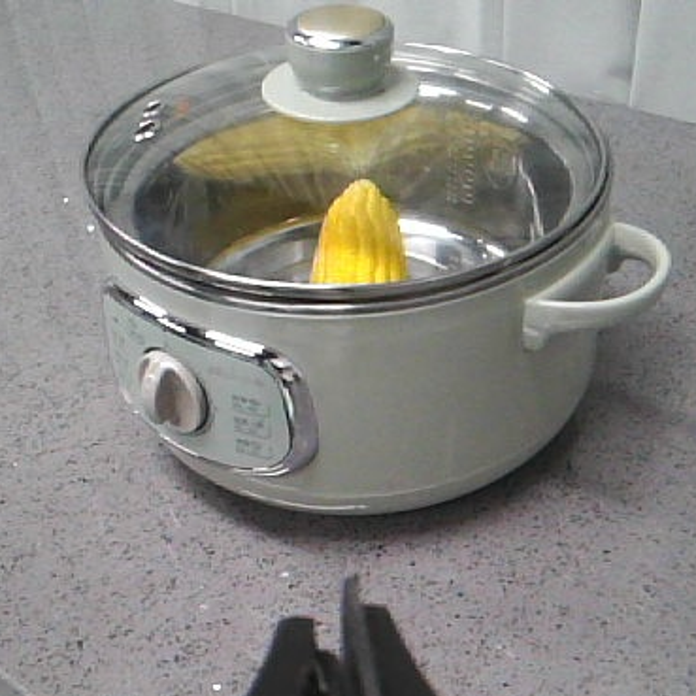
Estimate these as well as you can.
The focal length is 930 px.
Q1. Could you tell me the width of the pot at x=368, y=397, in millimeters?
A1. 244 mm

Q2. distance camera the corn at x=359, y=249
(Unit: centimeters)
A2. 45.9 cm

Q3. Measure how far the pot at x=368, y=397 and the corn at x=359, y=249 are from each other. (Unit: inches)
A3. 4.5 in

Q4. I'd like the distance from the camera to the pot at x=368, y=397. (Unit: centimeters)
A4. 37.3 cm

